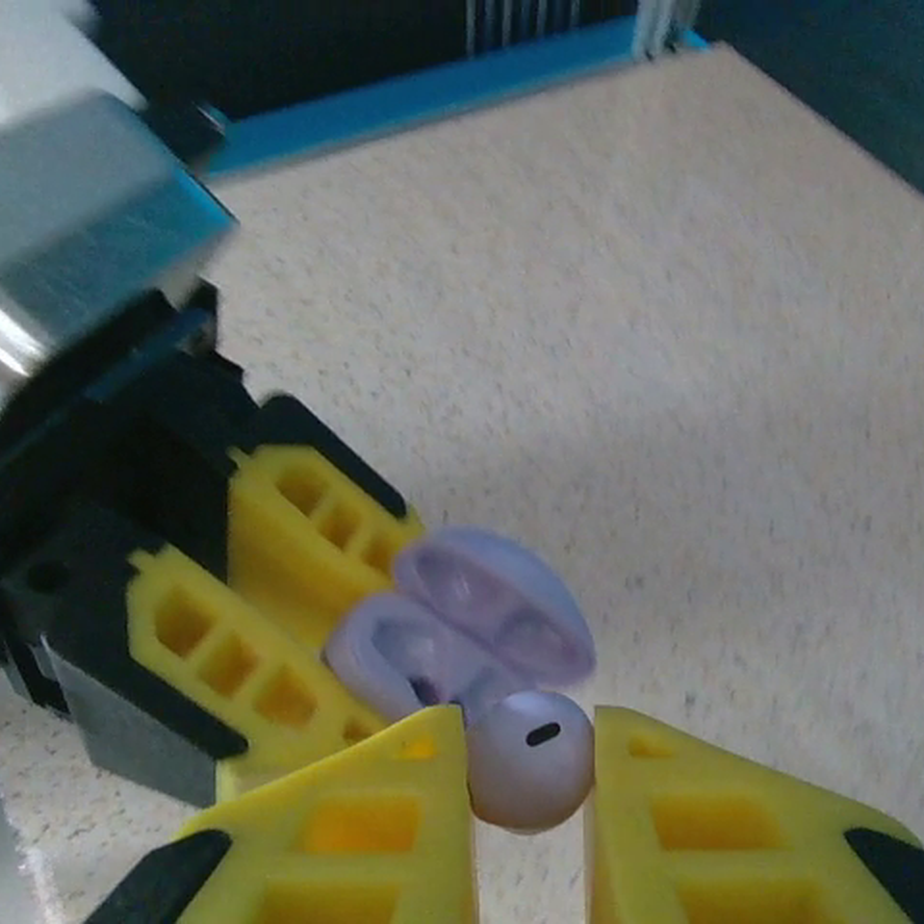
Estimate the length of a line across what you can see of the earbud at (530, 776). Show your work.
True size: about 1.5 cm
Edge pixels: (530, 692), (530, 832)
Size in the image = 832 - 692 = 140 px
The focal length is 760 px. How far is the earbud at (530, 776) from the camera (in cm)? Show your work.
Depth = focal length * true size / size in the image = 760 * 1.5 / 140 = 8.1 cm
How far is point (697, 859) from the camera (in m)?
0.059
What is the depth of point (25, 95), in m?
0.097
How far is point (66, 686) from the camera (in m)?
0.125
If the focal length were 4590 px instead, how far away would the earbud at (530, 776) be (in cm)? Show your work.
Depth = focal length * true size / size in the image = 4590 * 1.5 / 140 = 49.2 cm
